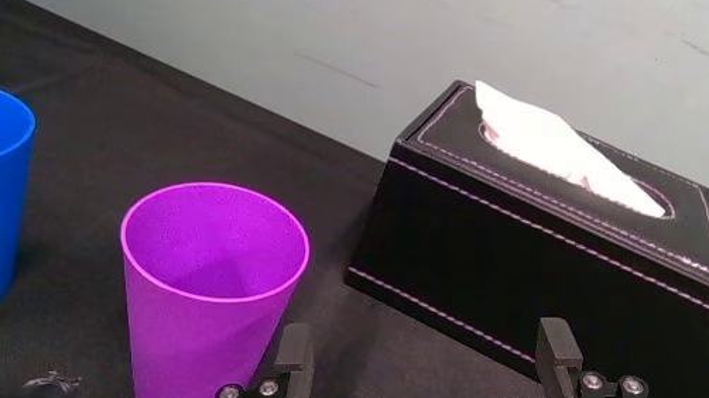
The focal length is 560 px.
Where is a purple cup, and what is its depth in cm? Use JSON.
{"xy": [216, 254], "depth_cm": 23.1}
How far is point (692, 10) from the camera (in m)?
0.555
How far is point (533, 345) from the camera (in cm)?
28.7
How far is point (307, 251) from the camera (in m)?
0.200
